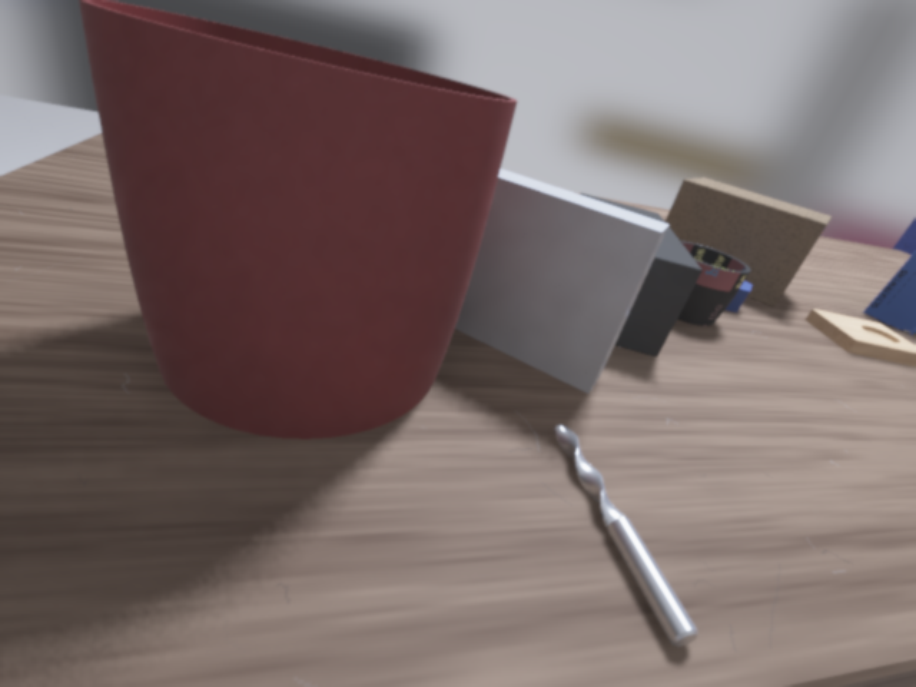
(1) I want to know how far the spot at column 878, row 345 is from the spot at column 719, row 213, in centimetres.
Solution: 16.2
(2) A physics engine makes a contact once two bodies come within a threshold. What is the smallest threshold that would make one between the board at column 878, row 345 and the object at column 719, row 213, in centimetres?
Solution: 2.5
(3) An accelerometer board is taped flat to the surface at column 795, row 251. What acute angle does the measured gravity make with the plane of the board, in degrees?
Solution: 0
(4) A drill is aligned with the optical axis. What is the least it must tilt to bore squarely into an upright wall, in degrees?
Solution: 30
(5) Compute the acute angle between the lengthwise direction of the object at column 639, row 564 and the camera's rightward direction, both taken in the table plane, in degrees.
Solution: 76
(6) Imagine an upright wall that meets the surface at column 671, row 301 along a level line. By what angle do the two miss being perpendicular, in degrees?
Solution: 90
